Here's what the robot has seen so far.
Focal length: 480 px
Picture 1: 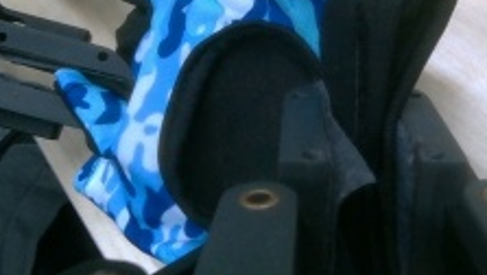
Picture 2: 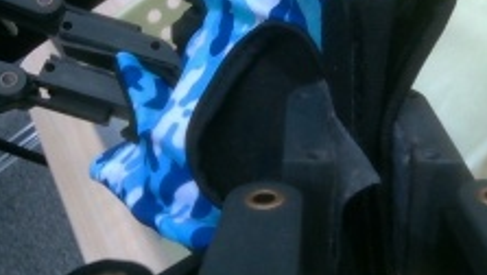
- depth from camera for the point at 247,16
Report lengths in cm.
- Approx. 11.6 cm.
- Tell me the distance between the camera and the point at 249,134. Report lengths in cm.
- Approx. 10.7 cm.
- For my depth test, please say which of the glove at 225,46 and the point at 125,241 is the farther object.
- The point at 125,241.
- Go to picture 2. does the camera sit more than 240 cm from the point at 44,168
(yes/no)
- No.
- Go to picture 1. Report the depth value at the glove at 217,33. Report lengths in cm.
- Approx. 11.0 cm.
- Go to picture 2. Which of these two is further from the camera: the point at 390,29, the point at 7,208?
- The point at 7,208.
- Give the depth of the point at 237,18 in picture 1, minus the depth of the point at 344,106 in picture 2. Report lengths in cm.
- 2.0 cm.
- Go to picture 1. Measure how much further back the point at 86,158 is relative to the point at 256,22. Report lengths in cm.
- Approx. 7.9 cm.
